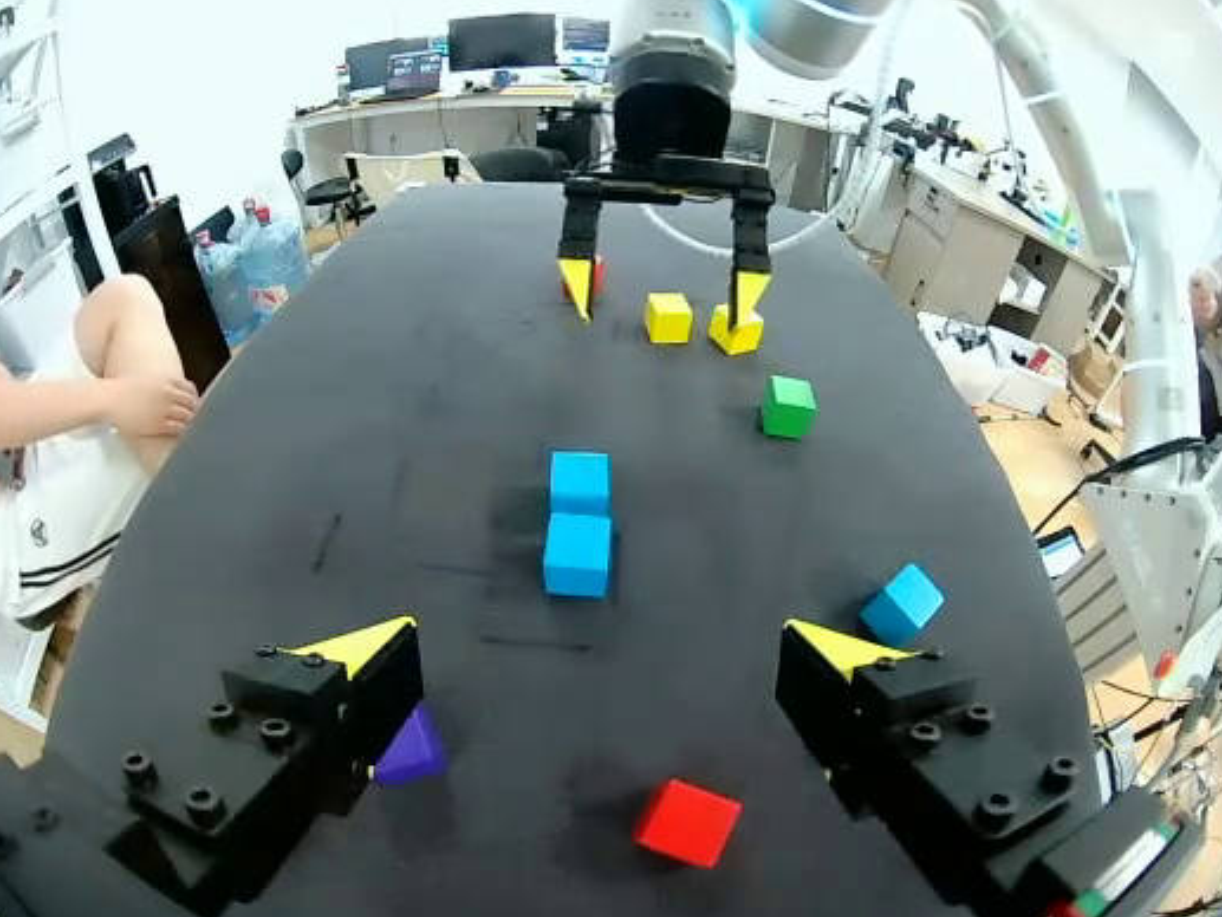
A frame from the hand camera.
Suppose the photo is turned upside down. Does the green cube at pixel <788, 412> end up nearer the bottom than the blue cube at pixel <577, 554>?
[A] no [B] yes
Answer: [B]
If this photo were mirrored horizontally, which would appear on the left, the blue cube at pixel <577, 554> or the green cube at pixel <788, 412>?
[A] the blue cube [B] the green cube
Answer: [B]
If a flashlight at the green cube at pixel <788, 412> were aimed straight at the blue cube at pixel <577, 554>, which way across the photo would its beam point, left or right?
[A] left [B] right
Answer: [A]
